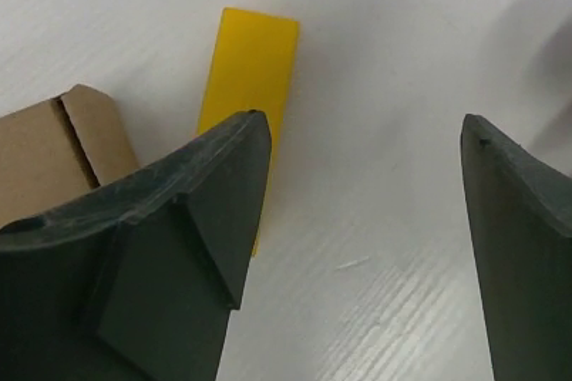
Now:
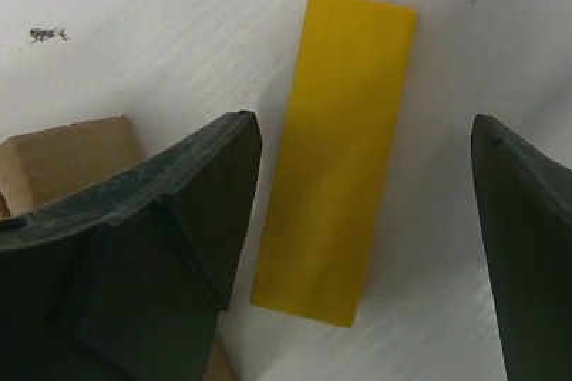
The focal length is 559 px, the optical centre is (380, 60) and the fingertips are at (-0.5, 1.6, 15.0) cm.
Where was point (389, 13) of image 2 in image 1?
[281, 24]
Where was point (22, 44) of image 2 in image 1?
out of view
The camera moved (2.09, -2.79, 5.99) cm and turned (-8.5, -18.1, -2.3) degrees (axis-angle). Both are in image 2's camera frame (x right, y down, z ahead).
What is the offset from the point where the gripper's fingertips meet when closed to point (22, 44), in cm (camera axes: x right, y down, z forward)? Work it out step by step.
In image 1: out of view, so can't triangulate
Estimated depth ~ 16.7 cm
Right of the camera = (x - centre x) * depth / focal length = (22 - 380) * 16.7 / 559 = -10.7 cm
Down from the camera = (y - centre y) * depth / focal length = (44 - 60) * 16.7 / 559 = -0.5 cm
Offset = (right, down, depth) - fingertips = (-10.7, -0.5, 16.7) - (-0.5, 1.6, 15.0) = (-10.2, -2.1, 1.7) cm
Would the fingertips close on that exact spot? no
